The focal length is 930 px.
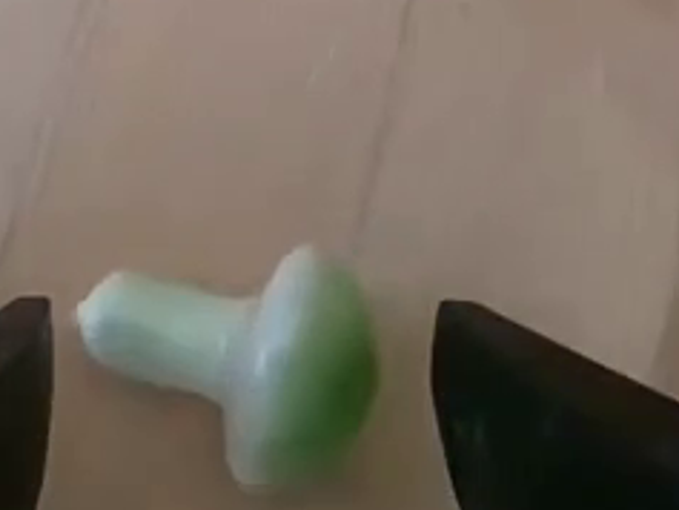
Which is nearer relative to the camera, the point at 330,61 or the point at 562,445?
the point at 562,445

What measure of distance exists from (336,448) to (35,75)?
0.061 meters

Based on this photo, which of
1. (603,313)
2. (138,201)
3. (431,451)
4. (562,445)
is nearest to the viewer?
(562,445)

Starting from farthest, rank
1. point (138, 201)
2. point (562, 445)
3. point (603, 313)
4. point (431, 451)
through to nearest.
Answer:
point (603, 313), point (138, 201), point (431, 451), point (562, 445)

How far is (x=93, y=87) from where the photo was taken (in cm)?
11.9

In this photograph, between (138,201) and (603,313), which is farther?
(603,313)

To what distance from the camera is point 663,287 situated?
14.5cm

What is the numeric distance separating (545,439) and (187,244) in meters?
0.058

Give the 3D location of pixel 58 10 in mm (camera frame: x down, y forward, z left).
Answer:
(-33, 118, 37)

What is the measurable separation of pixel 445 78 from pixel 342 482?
2.25 inches

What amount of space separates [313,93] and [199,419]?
47 millimetres

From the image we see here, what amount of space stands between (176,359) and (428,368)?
3.1 cm

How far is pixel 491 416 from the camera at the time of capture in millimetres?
86

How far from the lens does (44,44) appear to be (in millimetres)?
117

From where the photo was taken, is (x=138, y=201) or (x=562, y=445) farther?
(x=138, y=201)

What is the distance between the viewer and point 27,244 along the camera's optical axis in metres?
0.115

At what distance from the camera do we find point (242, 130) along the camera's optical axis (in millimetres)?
125

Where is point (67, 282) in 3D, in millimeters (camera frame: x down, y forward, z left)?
(4, 116, 35)

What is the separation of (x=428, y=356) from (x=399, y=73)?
5.1 centimetres

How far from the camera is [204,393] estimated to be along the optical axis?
0.114m

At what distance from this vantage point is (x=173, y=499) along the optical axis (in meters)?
0.119

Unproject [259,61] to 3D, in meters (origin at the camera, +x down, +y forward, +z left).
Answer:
(-0.027, 0.127, 0.011)

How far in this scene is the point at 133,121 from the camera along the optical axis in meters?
0.120
